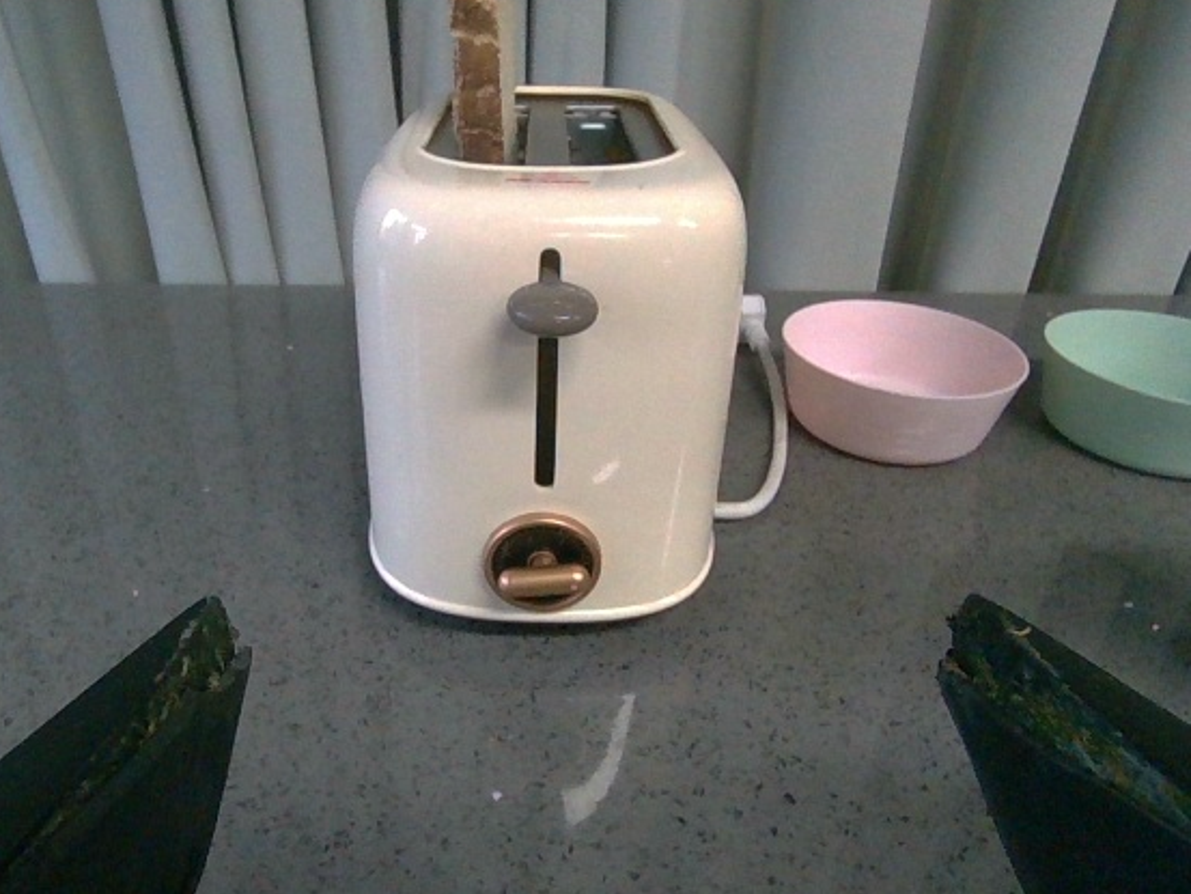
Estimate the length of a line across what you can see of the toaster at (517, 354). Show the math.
Physical span ≈ 11.6 cm
Opposite edges: (360, 354), (733, 354)
Apparent span = 733 − 360 = 373 px
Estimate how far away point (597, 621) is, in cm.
32.0
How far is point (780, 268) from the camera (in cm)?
62.8
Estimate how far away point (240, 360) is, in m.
0.522
